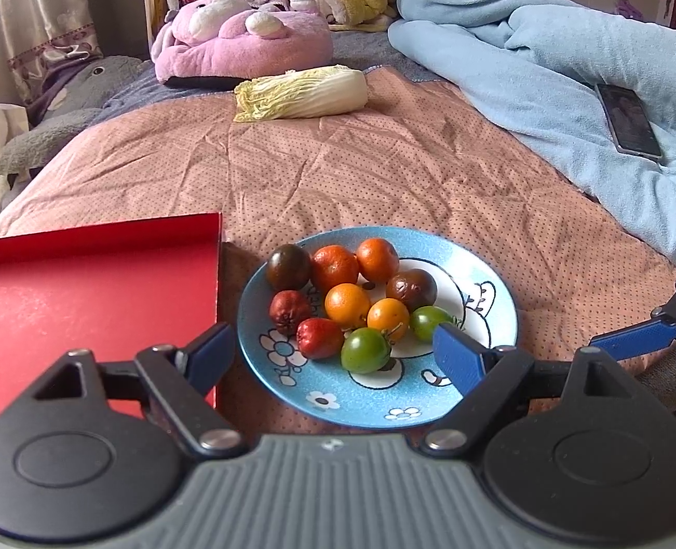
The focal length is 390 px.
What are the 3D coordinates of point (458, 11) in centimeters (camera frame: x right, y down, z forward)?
(28.5, -59.9, 70.9)

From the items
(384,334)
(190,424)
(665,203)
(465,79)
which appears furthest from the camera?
(465,79)

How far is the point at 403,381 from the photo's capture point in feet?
0.831

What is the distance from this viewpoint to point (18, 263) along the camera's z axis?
1.002 feet

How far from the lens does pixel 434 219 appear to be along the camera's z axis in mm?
374

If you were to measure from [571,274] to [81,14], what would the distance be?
173.1 cm

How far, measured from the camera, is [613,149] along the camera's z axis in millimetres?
403

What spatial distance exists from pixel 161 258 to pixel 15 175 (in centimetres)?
74.7

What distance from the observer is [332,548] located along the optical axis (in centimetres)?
4.0

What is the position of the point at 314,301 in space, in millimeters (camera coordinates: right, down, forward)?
(-19, 22, 314)

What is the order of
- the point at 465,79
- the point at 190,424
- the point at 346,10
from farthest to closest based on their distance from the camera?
1. the point at 346,10
2. the point at 465,79
3. the point at 190,424

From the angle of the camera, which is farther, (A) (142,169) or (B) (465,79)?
(B) (465,79)

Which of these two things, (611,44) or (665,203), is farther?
(611,44)

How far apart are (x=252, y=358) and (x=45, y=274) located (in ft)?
0.812

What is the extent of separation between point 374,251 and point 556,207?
10.05 inches

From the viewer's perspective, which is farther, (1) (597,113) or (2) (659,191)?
(1) (597,113)

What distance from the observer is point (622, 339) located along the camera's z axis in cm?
16.9

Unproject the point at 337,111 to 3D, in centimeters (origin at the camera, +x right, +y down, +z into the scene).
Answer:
(-0.1, -24.5, 54.7)

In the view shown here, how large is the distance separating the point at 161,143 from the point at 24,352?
364 mm

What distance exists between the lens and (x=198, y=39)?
0.619m

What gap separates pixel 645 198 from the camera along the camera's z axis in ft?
1.113

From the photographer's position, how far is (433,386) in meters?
0.247

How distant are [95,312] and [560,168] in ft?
1.810
